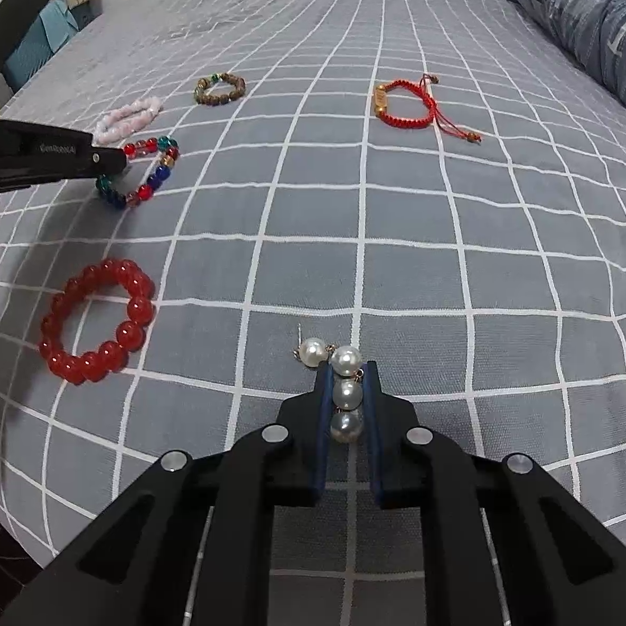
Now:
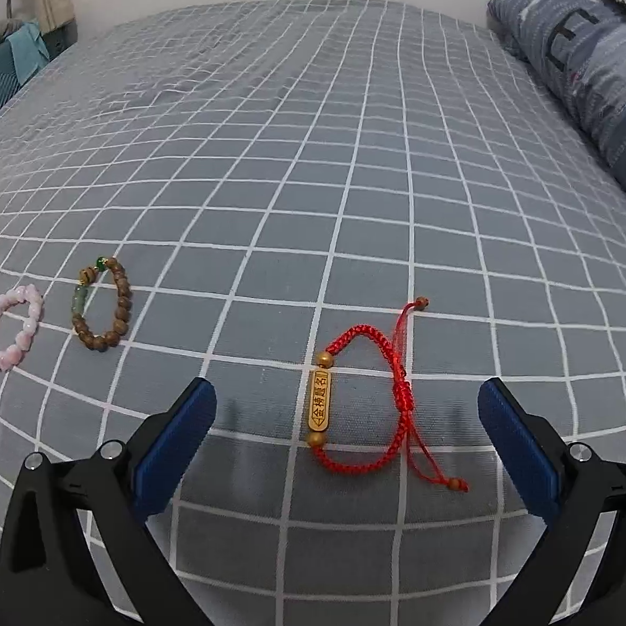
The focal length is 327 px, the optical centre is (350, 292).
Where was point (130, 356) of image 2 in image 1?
[249, 101]
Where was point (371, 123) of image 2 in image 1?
[390, 29]
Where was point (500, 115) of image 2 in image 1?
[488, 30]
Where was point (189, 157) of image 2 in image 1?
[263, 43]
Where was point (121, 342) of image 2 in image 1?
[241, 98]
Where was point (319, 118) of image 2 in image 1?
[352, 26]
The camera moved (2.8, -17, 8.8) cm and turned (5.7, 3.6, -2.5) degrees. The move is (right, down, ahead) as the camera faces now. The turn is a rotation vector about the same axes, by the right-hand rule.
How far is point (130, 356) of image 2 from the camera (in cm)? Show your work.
Match in image 1: (249, 101)
Lens distortion: too large to triangulate
Depth ≈ 14.3 cm
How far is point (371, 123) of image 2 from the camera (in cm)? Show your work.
Match in image 1: (390, 29)
Lens distortion: too large to triangulate
Depth ≈ 32.3 cm
